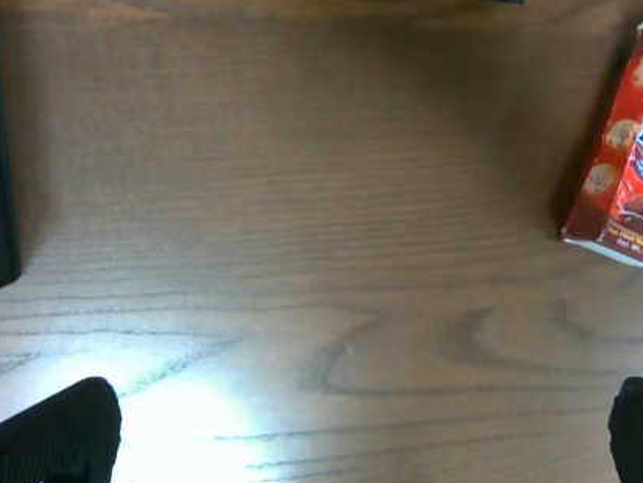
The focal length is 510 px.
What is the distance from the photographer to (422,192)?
31.4cm

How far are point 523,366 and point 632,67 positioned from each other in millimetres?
208

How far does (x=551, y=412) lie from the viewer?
1.128ft

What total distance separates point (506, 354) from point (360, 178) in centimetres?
15.6

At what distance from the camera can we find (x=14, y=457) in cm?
7.3

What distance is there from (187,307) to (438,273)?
0.505ft

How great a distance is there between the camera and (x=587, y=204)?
304 millimetres

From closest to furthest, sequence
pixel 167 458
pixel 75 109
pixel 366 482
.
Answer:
1. pixel 75 109
2. pixel 167 458
3. pixel 366 482

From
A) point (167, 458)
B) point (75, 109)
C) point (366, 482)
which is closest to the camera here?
point (75, 109)

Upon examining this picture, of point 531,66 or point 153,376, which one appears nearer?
point 153,376

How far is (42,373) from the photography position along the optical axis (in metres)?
0.29

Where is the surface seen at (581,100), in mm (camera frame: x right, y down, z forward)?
(177, -96, 327)

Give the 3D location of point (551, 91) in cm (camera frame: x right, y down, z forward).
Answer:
(15.4, -10.0, 32.3)

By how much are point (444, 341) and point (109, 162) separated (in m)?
0.23

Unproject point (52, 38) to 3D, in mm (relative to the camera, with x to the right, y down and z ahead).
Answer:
(-140, -106, 272)

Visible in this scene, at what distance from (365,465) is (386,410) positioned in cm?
3.8

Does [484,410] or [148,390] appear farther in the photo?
[484,410]

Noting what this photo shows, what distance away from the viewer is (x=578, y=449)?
1.150 feet

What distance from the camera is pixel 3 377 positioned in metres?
0.28

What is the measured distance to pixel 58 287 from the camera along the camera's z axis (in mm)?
284

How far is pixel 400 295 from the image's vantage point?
1.042 feet

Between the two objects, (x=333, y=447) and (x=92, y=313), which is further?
(x=333, y=447)

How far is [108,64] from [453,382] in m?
0.28
